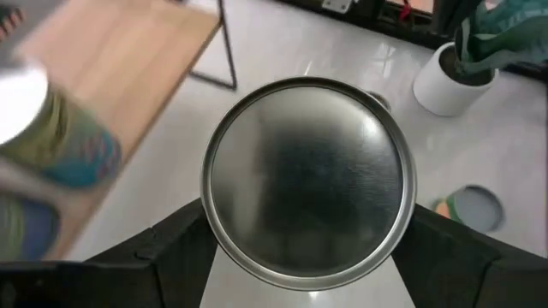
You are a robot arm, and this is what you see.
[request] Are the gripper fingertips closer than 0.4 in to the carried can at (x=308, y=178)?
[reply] No
